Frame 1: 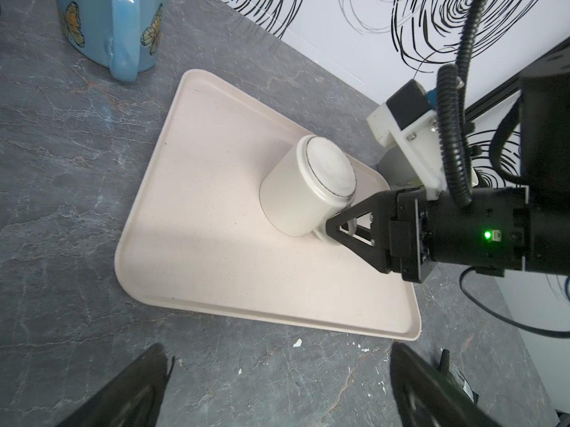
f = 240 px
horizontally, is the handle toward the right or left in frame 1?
left
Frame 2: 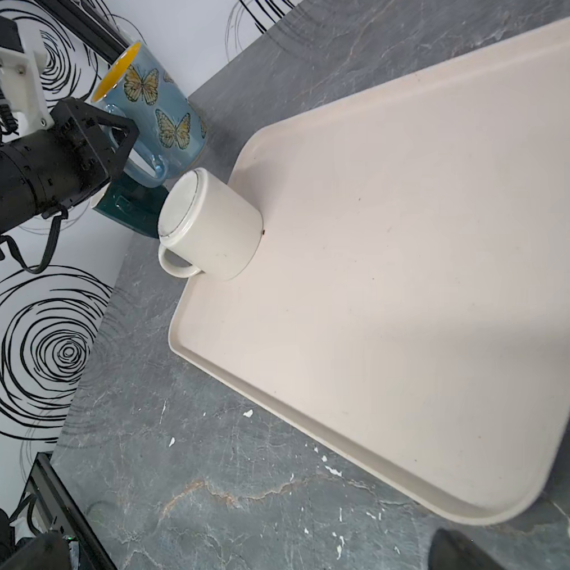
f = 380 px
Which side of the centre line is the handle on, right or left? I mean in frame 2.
left
